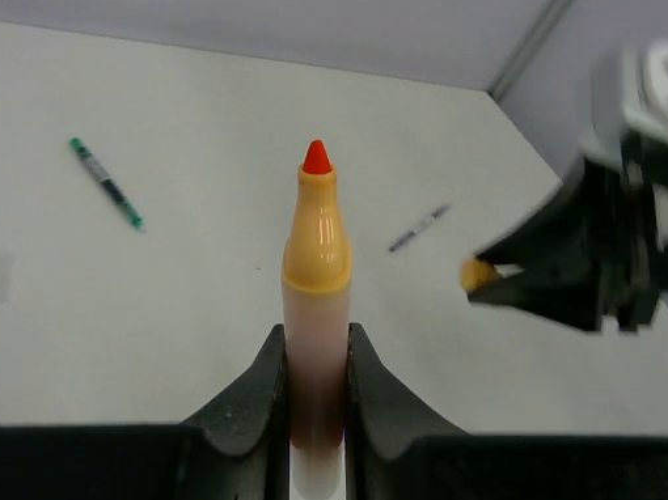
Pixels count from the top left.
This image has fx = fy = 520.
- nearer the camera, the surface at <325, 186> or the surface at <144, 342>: the surface at <325, 186>
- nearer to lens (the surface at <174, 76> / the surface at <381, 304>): the surface at <381, 304>
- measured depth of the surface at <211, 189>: 504 mm
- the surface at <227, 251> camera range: 458 mm
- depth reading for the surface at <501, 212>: 682 mm
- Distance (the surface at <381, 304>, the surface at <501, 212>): 279 mm
